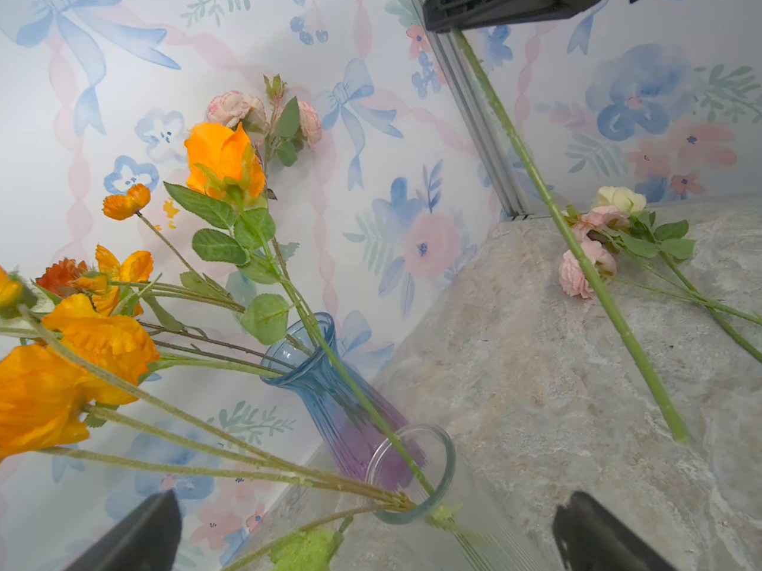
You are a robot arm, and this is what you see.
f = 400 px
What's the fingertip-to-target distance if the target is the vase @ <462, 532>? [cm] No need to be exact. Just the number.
23

